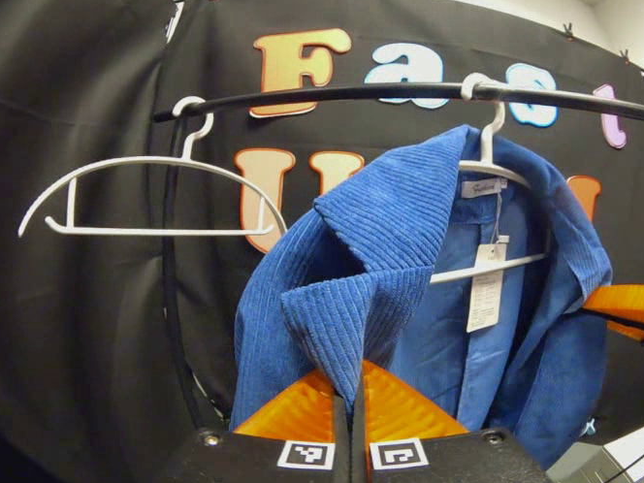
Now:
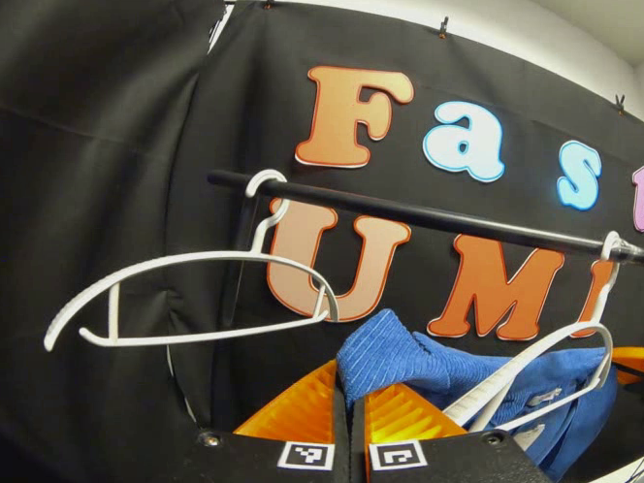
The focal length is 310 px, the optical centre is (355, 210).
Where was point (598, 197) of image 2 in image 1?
[558, 113]
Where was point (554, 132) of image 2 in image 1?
[497, 58]
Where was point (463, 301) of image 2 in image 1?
hidden
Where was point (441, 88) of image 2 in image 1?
[377, 35]
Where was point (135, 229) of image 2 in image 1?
[120, 201]
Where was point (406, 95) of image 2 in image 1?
[344, 46]
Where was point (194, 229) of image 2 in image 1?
[176, 198]
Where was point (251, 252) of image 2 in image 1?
[180, 158]
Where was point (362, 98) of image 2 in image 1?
[304, 55]
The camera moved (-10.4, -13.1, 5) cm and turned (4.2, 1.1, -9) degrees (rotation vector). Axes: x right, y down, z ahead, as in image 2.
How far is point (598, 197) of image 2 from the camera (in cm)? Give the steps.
Same point in image 1: (558, 113)
Lens distortion: too large to triangulate
Depth: about 77.1 cm
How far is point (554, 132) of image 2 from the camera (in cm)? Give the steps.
Same point in image 1: (497, 58)
Lens distortion: too large to triangulate
Depth: about 79.1 cm
